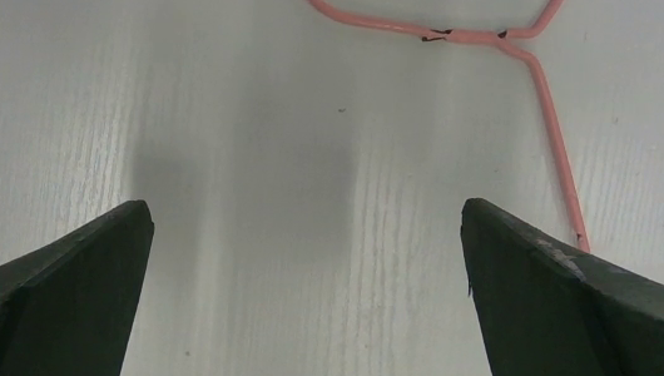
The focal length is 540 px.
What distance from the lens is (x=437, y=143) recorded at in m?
0.213

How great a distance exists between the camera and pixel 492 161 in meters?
0.219

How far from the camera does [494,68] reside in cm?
21.5

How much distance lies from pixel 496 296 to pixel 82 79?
15.2cm

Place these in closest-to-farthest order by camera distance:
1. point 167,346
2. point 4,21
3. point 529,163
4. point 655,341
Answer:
point 655,341
point 4,21
point 167,346
point 529,163

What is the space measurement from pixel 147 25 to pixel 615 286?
0.165m

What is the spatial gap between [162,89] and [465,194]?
0.405ft

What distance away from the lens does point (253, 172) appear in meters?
0.200

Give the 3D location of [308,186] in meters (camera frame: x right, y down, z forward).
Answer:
(-0.009, -0.001, 0.205)

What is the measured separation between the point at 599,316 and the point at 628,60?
18.2 cm

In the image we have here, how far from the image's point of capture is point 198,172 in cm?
19.6

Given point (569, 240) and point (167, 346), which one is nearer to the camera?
point (167, 346)

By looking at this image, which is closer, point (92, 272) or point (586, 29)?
point (92, 272)

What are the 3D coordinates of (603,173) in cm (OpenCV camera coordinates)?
(11.3, -0.6, 23.0)

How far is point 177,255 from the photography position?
19.8 cm

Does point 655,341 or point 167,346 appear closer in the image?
point 655,341

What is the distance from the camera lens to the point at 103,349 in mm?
116

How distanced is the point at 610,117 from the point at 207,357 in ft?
0.620

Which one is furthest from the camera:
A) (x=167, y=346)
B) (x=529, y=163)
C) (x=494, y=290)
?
(x=529, y=163)

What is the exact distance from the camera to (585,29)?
0.221 m

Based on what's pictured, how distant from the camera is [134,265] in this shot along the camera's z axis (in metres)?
0.135

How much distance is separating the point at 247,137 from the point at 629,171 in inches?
6.33

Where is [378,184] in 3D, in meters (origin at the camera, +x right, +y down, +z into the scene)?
(0.018, -0.002, 0.210)
